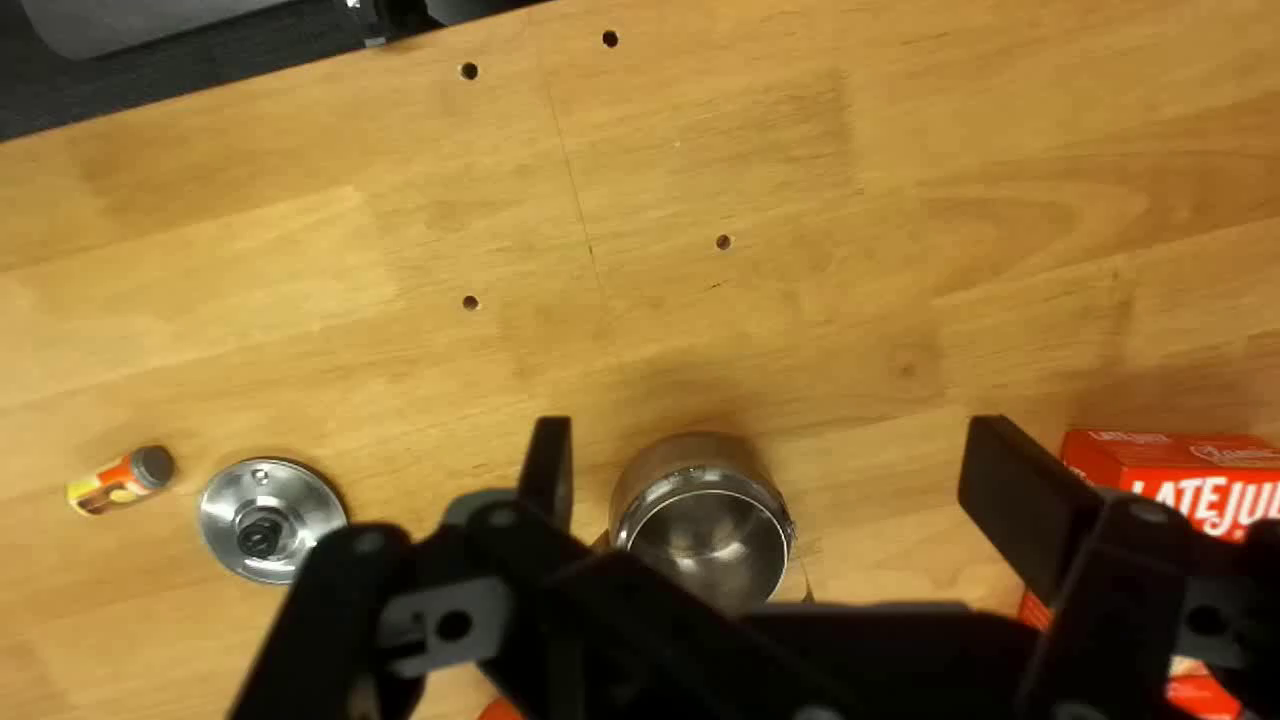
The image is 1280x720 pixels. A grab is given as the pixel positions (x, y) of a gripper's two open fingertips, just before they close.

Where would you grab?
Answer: [[110, 442], [157, 500]]

